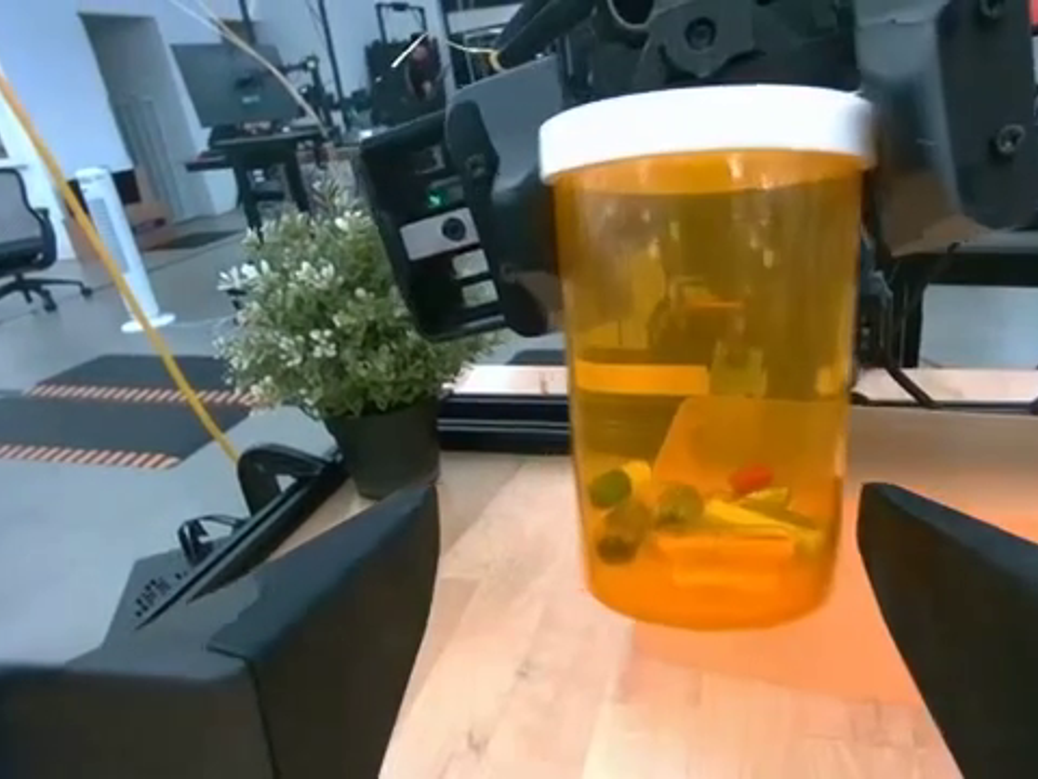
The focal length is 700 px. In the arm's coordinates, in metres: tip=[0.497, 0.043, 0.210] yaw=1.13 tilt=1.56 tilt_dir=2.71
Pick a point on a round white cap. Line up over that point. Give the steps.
Round white cap: at (768, 117)
Spot straight below the gripper: below the image
Error right in the image ≈ 0.017 m
Error up in the image ≈ -0.010 m, ignoring height (the point only appears above the landing spot because of the viewpoint)
Image right, in the arm's axes = (cos(yaw), sin(yaw)) = (cos(1.13), sin(1.13)) = (0.427, 0.904)
Image up, in the arm's axes = (-sin(yaw), cos(yaw)) = (-0.904, 0.427)
Move = error right × image right + error up × image up = 0.017 × (0.427, 0.904) + (-0.010) × (-0.904, 0.427) = (0.016, 0.011) m
Goal = tip + move = (0.497, 0.043) + (0.016, 0.011) = (0.513, 0.054) m
Distance to move = √(0.016² + 0.011²) = 0.019 m
Lined up to begin with (within 0.02 m)? 0.019 < 0.02, so yes
